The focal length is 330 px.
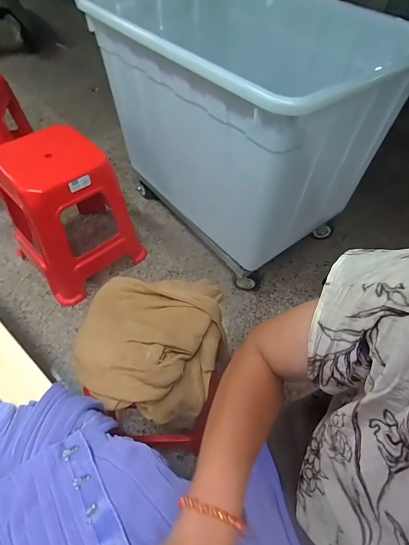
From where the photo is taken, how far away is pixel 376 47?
1001 mm

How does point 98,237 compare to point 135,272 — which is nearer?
point 135,272

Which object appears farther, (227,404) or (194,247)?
(194,247)

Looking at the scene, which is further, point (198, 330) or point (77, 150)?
point (77, 150)

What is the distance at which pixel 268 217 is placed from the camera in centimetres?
121.0

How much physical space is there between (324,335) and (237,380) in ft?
0.406

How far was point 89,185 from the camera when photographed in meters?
1.056

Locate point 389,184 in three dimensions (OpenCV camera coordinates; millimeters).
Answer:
(790, -379, 1431)

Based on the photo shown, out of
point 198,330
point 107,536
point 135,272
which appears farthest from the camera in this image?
point 135,272

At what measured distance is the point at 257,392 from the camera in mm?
365

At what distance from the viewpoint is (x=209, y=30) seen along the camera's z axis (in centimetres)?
143.2

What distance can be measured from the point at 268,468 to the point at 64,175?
0.980 meters

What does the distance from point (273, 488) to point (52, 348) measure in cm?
95.5

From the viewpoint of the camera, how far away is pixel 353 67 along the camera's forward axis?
3.787 ft

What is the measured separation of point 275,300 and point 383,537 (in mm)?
1049

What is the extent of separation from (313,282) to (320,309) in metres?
1.094

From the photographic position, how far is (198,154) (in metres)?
1.045

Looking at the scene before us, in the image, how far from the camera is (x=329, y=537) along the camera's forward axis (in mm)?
401

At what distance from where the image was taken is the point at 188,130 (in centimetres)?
100.2

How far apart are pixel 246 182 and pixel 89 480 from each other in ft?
2.875

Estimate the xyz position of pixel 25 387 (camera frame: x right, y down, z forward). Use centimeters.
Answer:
(-24.3, 15.6, 45.2)

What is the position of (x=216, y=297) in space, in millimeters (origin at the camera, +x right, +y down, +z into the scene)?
(30, 62, 809)

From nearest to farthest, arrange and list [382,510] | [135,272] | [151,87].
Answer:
1. [382,510]
2. [151,87]
3. [135,272]
